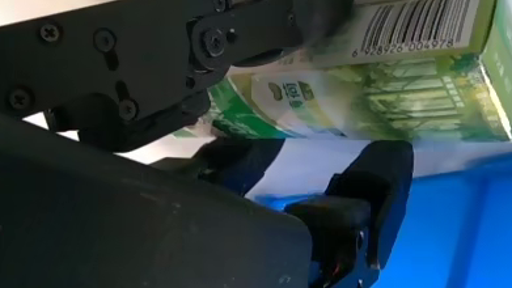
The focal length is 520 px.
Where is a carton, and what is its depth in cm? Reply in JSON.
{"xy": [423, 83], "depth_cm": 13.1}
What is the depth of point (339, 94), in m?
0.146
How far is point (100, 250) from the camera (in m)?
0.061
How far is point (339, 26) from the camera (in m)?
0.149
